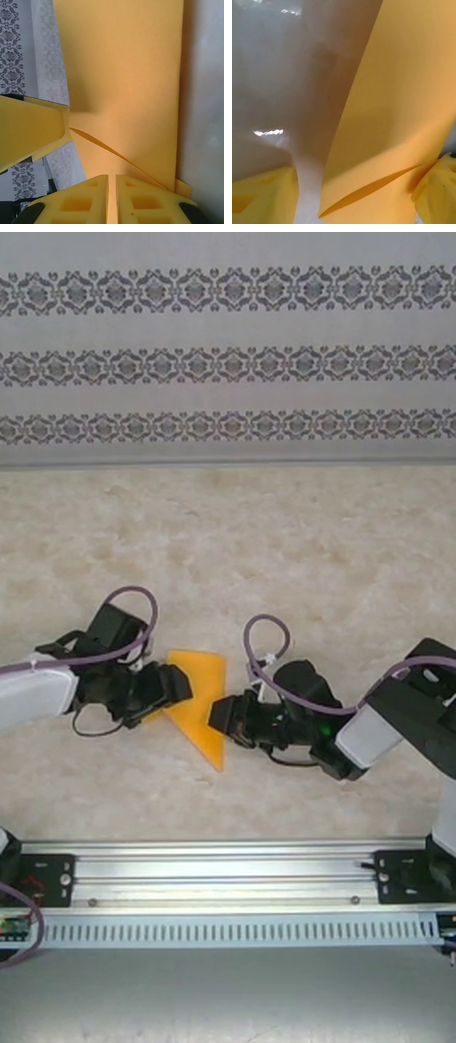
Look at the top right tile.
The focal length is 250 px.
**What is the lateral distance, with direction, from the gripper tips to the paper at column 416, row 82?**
23 mm to the right, approximately.

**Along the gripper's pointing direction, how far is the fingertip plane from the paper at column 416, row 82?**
Estimated 30 mm.

